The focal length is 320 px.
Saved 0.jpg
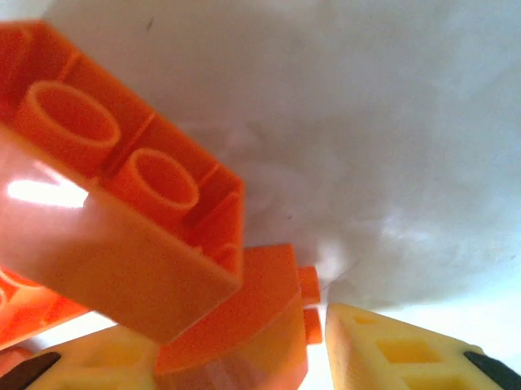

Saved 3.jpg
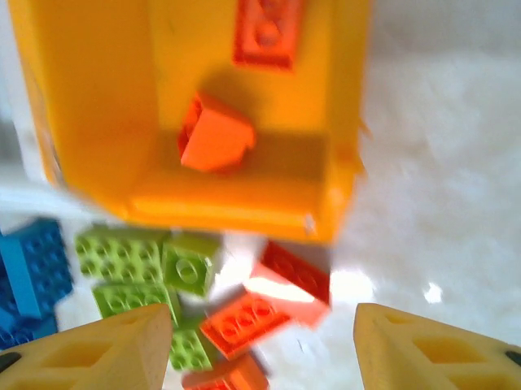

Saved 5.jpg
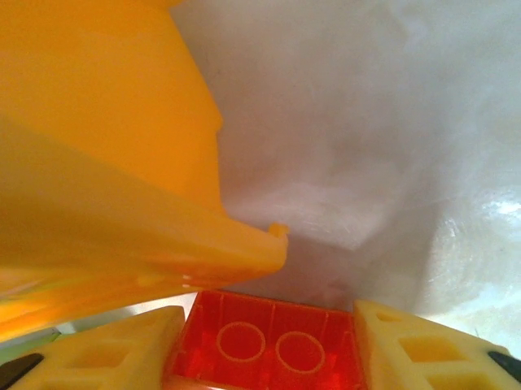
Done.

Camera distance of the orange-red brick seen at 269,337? 85 millimetres
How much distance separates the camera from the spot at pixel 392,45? 67 millimetres
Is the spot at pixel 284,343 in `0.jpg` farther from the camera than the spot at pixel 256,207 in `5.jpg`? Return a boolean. False
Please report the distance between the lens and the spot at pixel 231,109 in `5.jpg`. 78 millimetres
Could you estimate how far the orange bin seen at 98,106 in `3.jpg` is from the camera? 142 millimetres
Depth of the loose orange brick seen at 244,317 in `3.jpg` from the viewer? 216 millimetres
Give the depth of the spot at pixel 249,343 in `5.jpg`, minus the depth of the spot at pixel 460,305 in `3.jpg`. -114 millimetres
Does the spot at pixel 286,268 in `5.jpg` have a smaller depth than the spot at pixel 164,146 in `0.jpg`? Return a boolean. False
